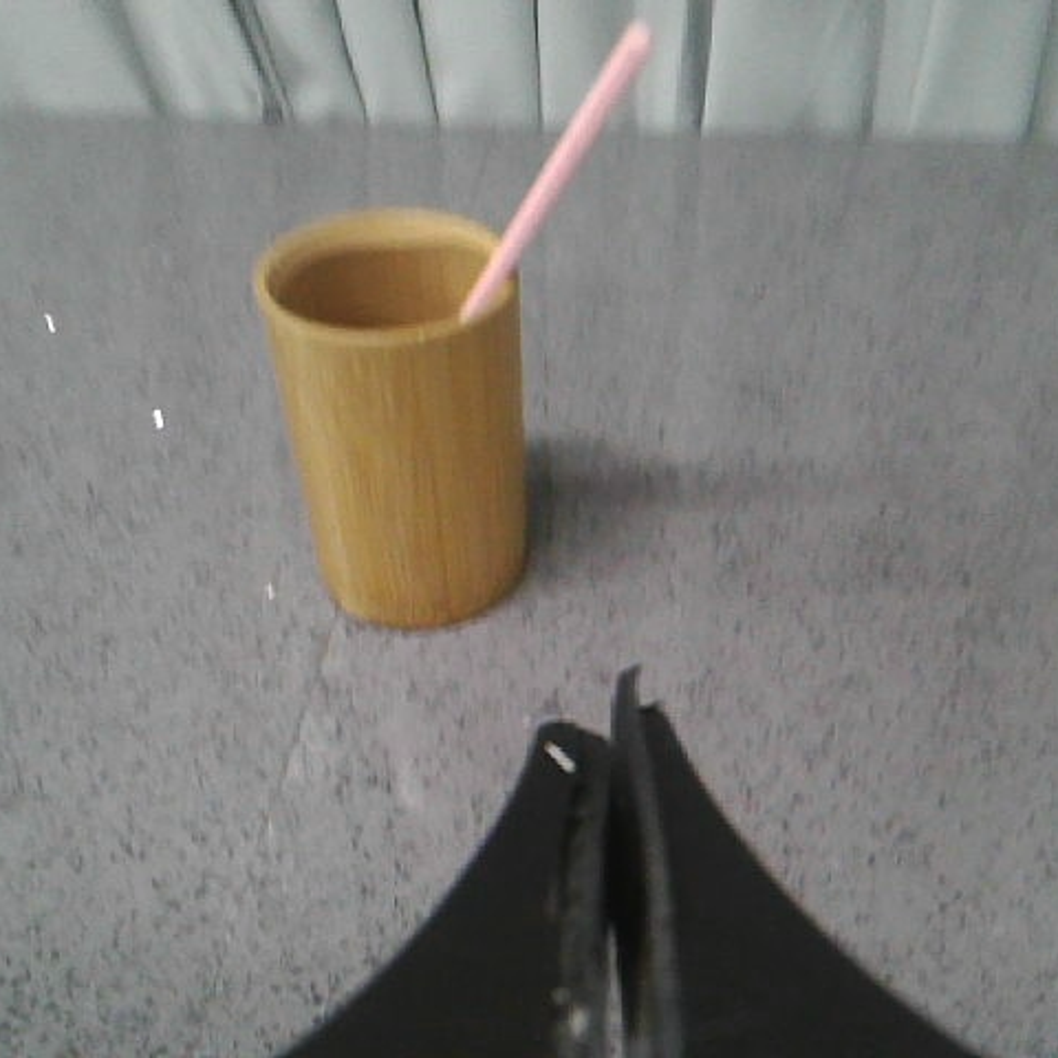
In real life, the cup is about 146 millimetres long.
Measured across, the cup comes to 77 millimetres.
